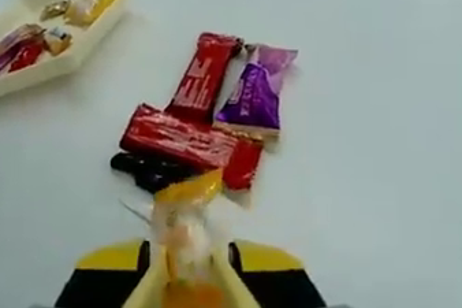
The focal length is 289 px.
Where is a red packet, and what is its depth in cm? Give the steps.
Location: (190, 144)
Edges: (129, 126), (256, 170)
Apparent span = √((256 - 129)² + (170 - 126)²) = 134 px
Actual span ≈ 8.2 cm
Depth = focal length × actual span / apparent span = 289 × 8.2 / 134 = 17.7 cm
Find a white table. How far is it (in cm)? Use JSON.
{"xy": [416, 128], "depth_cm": 16.2}
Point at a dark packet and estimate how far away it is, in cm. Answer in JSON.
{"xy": [149, 172], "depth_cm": 16.5}
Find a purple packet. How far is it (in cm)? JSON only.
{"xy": [254, 89], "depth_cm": 18.4}
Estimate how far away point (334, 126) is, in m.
0.175
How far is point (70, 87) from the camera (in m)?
0.235
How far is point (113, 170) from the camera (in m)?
0.180
